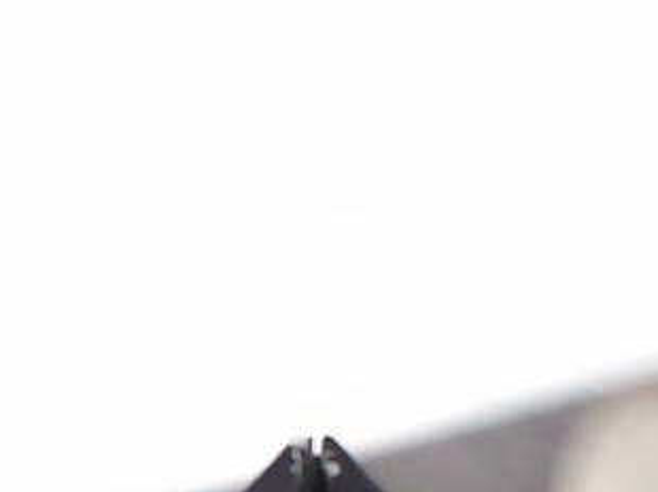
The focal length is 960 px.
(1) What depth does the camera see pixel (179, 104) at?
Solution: Approximately 76.8 cm.
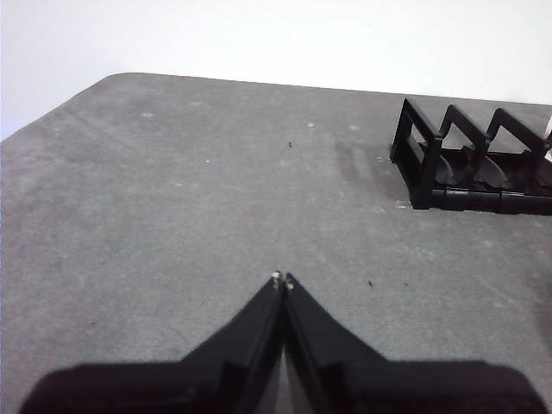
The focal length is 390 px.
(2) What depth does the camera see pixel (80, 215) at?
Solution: Approximately 35.3 cm.
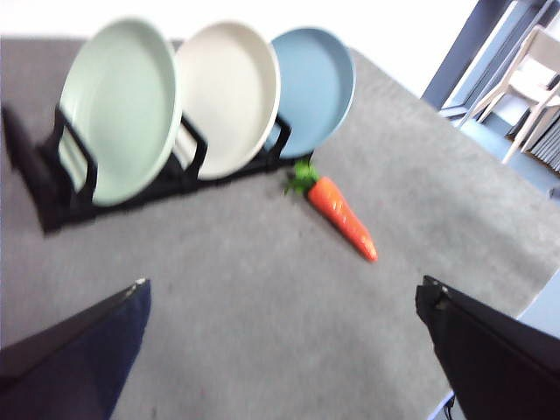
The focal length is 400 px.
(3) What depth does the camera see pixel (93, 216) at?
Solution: Approximately 45.0 cm.
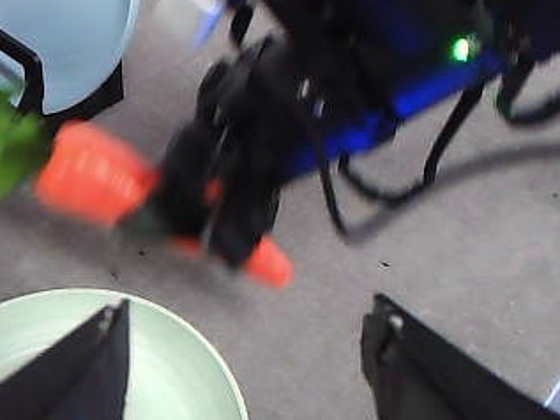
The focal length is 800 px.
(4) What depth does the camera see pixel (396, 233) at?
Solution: Approximately 56.5 cm.
